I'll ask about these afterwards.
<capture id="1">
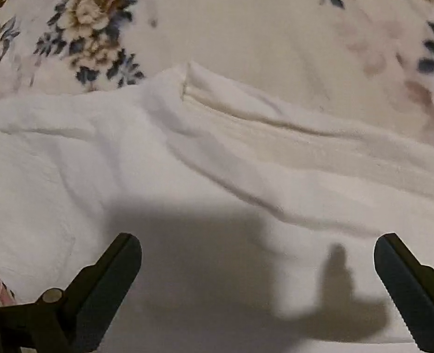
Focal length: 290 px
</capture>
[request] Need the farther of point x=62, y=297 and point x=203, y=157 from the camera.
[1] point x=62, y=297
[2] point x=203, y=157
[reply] [2]
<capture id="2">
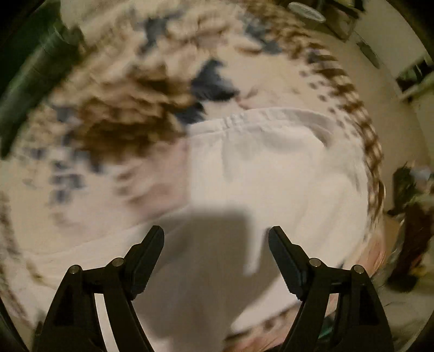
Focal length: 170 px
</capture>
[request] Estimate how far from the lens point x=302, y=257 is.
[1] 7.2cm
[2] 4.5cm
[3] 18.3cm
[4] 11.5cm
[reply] [1]
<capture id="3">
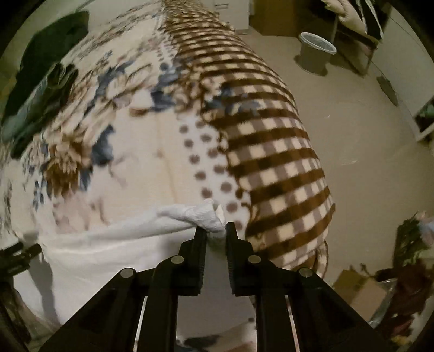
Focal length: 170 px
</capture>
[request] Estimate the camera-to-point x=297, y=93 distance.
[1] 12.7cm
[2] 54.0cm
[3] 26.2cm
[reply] [2]
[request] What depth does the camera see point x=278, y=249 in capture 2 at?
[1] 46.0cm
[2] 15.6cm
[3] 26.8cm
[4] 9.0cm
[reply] [4]
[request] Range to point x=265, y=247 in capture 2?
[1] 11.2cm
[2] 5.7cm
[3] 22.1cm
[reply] [1]
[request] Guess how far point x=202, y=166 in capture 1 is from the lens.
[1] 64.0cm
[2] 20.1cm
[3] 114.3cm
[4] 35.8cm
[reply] [2]
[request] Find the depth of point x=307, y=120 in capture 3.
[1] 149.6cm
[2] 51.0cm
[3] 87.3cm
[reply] [2]
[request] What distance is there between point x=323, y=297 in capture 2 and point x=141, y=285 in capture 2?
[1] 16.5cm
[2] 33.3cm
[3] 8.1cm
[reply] [3]
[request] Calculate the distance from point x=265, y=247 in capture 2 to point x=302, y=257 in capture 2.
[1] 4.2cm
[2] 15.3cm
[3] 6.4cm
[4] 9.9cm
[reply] [1]
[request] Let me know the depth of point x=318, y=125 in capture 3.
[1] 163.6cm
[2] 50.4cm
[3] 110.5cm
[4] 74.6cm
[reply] [2]
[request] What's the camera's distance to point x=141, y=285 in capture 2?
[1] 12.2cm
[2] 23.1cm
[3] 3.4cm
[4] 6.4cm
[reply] [4]
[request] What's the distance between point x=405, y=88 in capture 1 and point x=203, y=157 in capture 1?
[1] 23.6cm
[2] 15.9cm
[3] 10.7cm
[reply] [2]
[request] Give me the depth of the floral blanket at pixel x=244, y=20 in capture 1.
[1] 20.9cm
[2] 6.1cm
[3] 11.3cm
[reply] [1]
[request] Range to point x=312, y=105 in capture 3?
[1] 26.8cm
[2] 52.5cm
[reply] [2]
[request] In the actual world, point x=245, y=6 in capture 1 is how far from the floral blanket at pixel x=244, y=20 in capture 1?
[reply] 1.7cm
